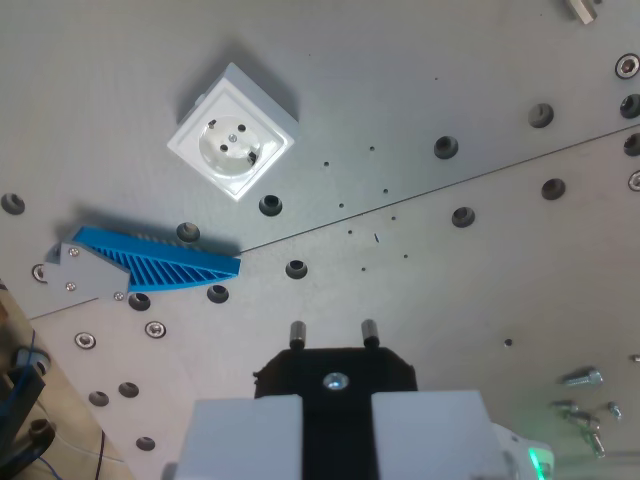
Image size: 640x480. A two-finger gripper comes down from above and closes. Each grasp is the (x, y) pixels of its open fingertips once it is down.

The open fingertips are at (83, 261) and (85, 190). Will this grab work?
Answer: No

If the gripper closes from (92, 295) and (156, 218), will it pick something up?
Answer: Yes

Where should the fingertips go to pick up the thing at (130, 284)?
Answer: [[149, 297], [161, 220]]

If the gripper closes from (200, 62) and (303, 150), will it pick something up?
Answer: Yes

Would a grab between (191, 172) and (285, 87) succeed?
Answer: Yes

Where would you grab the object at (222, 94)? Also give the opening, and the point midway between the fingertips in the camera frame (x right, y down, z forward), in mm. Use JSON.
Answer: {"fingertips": [[185, 87], [279, 169]], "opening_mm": 82, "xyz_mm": [-55, -85, 423]}

